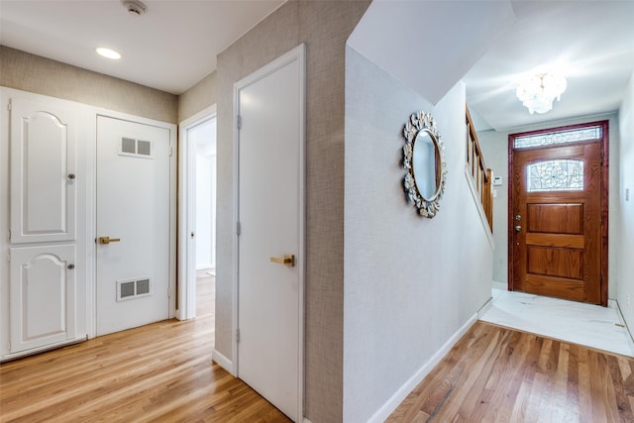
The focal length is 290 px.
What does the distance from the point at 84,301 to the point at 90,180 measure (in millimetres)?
1085

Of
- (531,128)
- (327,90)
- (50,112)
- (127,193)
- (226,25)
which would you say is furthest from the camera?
(531,128)

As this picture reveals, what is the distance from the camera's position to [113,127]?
273cm

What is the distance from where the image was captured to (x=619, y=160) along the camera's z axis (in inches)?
136

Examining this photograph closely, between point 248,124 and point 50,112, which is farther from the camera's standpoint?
point 50,112

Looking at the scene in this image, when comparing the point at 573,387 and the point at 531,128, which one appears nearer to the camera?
the point at 573,387

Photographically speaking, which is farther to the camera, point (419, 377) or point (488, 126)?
point (488, 126)

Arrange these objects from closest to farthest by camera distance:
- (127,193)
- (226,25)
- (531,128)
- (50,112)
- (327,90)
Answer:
1. (327,90)
2. (226,25)
3. (50,112)
4. (127,193)
5. (531,128)

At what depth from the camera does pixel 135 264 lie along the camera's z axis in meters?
2.87

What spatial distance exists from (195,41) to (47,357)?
276 centimetres

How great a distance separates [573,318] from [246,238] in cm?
378

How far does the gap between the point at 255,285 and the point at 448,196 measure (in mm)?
1714

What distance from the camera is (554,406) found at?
1.76m

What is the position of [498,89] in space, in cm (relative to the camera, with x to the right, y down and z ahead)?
(192, -129, 304)

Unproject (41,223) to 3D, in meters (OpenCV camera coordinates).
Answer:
(-2.25, 0.10, 2.35)

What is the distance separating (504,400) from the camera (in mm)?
1817

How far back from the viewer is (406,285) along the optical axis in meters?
1.84

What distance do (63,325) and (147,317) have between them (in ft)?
2.17

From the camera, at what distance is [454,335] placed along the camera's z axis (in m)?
2.56

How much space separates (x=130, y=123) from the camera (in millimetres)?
2836

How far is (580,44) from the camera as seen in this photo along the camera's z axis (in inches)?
86.6

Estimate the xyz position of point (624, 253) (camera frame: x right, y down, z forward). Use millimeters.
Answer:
(3314, 448, 3096)

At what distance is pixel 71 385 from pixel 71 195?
59.0 inches
